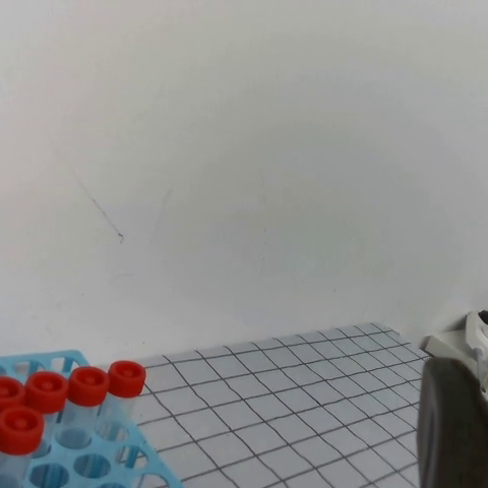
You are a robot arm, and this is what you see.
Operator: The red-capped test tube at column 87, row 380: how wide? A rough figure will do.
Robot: 2cm
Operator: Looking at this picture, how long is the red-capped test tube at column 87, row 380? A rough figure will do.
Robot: 6cm
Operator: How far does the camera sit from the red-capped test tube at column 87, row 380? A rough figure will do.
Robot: 44cm
